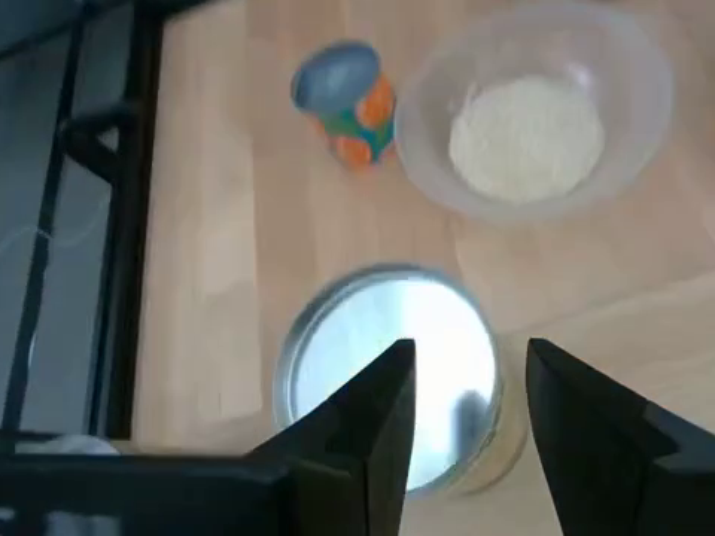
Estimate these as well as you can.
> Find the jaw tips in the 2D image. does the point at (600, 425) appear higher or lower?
lower
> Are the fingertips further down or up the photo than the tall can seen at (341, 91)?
down
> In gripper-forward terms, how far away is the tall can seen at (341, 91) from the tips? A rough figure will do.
~24 centimetres
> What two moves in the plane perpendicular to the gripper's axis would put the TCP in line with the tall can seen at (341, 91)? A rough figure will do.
left: 6 centimetres, then up: 6 centimetres
